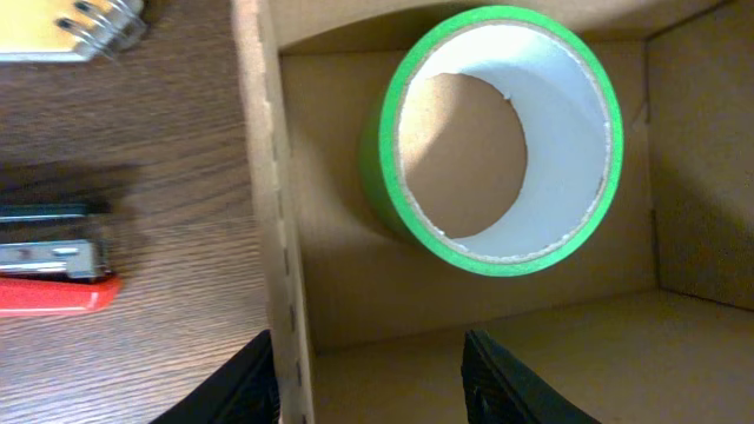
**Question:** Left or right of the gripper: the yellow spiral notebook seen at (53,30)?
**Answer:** left

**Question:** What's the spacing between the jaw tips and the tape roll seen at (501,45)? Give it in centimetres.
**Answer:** 11.7 centimetres

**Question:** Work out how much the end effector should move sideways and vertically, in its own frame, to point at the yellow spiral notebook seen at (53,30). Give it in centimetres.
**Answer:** 11.2 centimetres to the left and 7.1 centimetres up

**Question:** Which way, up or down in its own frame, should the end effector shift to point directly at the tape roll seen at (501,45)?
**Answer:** up

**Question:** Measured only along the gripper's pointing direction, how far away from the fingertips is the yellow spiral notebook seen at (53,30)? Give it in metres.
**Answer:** 0.076 metres

